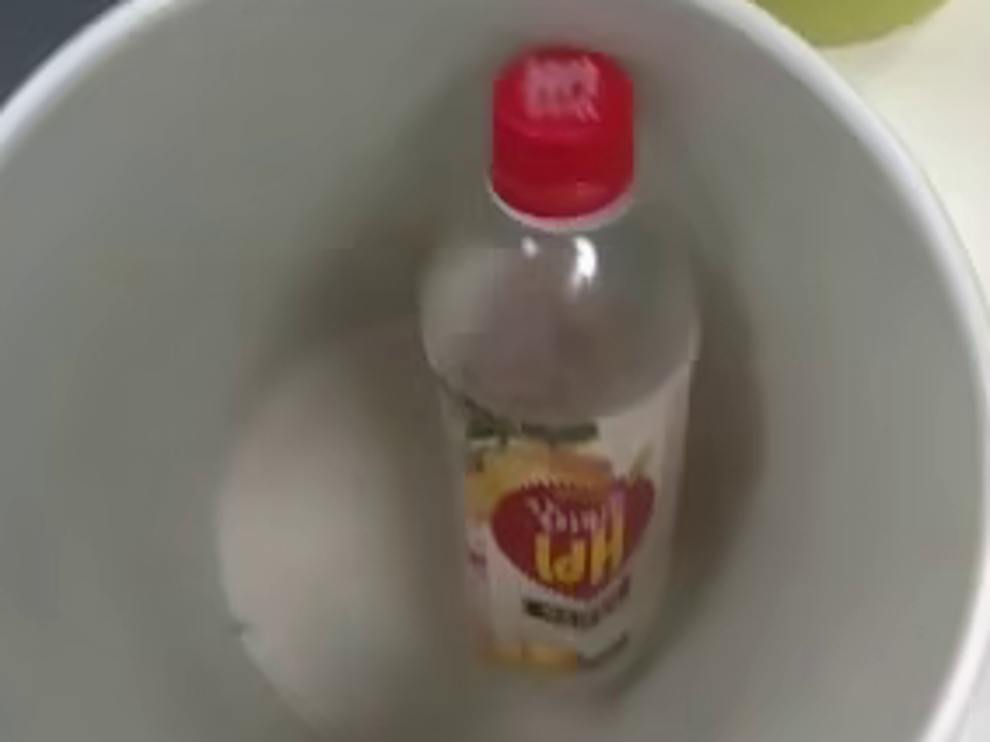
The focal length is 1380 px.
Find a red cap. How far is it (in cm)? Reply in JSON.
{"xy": [557, 134], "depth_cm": 27.3}
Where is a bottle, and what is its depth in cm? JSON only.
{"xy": [564, 344], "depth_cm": 31.1}
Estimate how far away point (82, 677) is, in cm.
31.2
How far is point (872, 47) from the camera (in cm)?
51.1
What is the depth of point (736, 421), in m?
0.377
